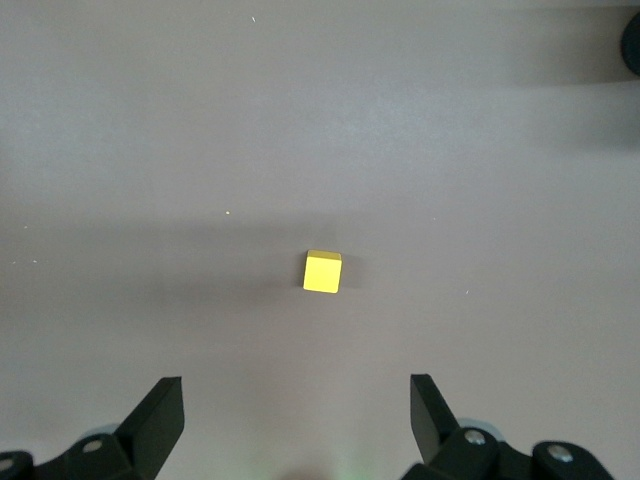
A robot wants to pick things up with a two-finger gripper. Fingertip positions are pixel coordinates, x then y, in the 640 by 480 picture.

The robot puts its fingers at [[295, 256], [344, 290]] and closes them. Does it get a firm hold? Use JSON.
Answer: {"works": true}

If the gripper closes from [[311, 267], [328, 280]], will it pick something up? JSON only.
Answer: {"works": false, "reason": "too_narrow"}

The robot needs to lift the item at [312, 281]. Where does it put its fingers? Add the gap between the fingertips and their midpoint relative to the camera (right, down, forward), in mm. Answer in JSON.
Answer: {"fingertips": [[299, 266], [345, 272]], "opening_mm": 69, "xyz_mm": [0, 42, 572]}

